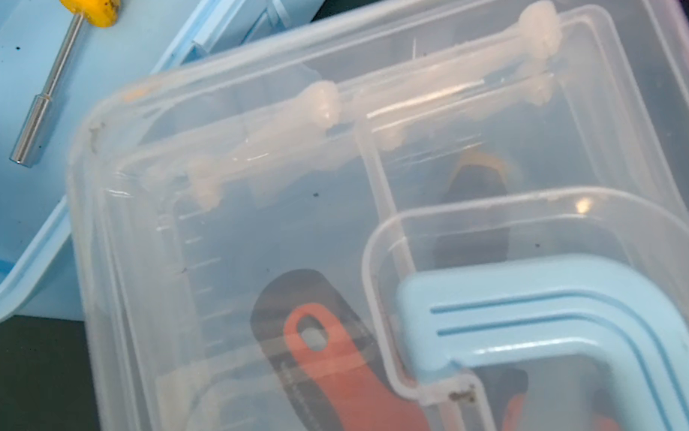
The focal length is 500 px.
nearer of the point at 70,316 and the point at 37,264:
The point at 37,264
direct distance the point at 37,264–the point at 67,108:
122 millimetres
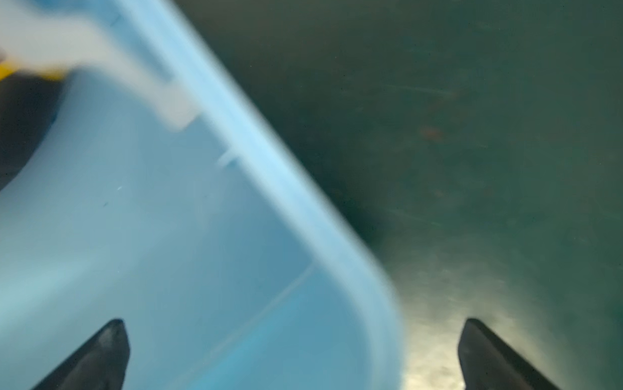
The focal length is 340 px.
direct distance the point at 127,382–the point at 615,5:
223 millimetres
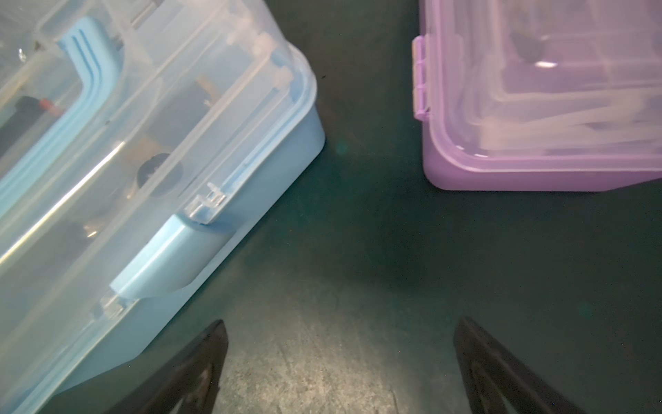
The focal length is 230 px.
direct distance the blue latch near 168,258–the mat near 358,251:
130 millimetres
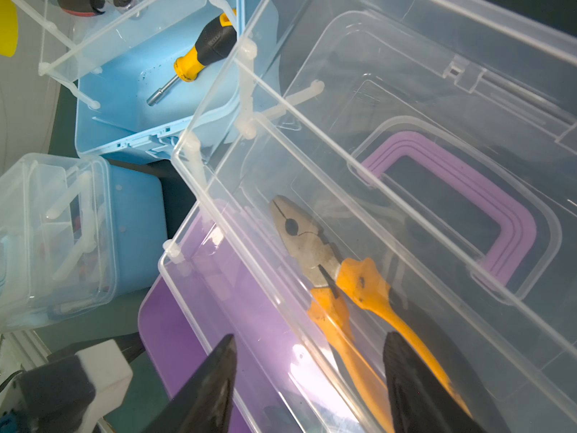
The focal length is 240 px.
direct distance the point at 225,378–the yellow-black screwdriver near 207,48:
318 millimetres
